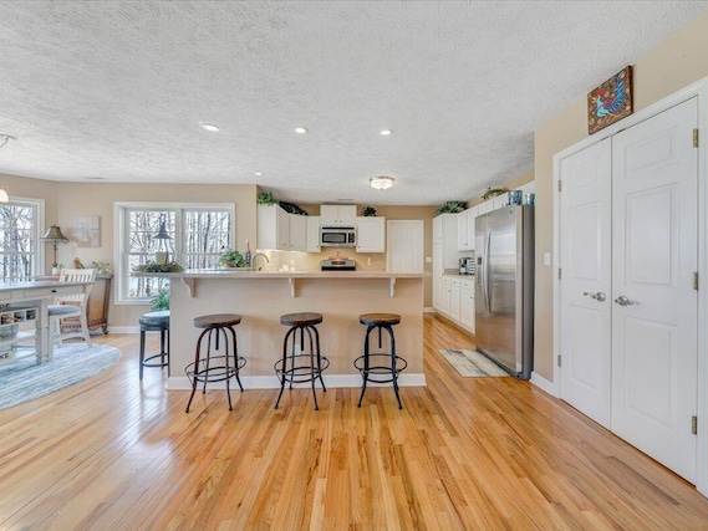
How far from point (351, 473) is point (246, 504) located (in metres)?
0.55

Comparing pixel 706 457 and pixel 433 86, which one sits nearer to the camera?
pixel 706 457

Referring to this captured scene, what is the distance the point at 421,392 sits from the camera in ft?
8.71

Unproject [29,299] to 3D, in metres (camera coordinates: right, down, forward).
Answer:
(-3.40, 0.35, 3.07)

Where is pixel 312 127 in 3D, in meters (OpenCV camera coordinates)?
(-0.39, -1.32, 2.75)

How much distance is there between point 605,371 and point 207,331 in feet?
10.5

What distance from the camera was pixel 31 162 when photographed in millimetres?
3794

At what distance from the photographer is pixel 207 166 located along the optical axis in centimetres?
391

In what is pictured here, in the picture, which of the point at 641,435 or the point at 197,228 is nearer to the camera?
the point at 641,435

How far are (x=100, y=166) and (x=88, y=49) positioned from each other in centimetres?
285

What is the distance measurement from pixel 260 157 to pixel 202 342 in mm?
2230

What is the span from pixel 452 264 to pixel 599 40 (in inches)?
176

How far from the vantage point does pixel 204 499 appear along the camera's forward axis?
4.81 feet

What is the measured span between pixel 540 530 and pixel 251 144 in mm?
3693

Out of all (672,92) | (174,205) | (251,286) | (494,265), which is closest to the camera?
(672,92)

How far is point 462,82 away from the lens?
203cm

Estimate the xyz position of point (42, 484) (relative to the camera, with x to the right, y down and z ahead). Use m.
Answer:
(-1.67, 1.18, 1.58)

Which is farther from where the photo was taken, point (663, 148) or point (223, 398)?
point (223, 398)

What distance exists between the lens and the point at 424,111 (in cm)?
242

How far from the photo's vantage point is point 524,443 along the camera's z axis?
188 cm

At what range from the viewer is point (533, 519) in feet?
4.35

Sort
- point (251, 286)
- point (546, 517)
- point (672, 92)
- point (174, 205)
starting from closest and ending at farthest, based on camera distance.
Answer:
point (546, 517)
point (672, 92)
point (251, 286)
point (174, 205)

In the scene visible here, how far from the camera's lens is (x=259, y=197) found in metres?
4.84
